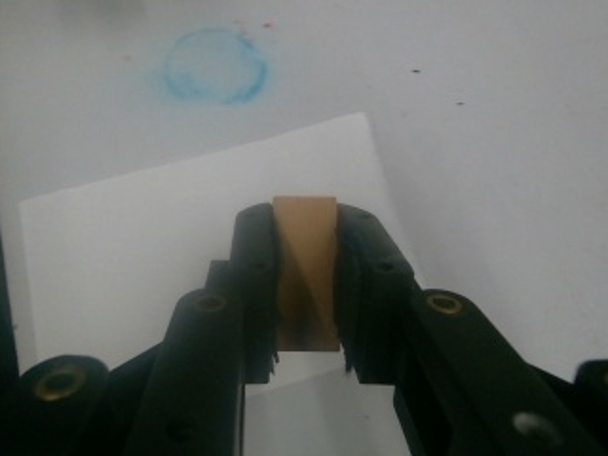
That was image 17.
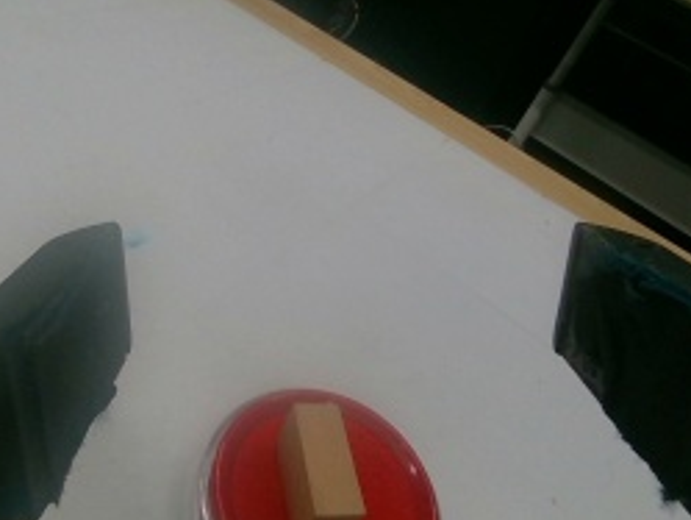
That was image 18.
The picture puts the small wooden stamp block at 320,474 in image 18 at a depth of 170 millimeters.
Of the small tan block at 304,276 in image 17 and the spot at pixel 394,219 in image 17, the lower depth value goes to the small tan block at 304,276 in image 17.
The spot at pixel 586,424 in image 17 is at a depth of 62 millimeters.
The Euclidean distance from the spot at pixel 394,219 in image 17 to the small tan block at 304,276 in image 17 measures 89 millimeters.
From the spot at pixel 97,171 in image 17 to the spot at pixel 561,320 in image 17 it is 199 millimeters.
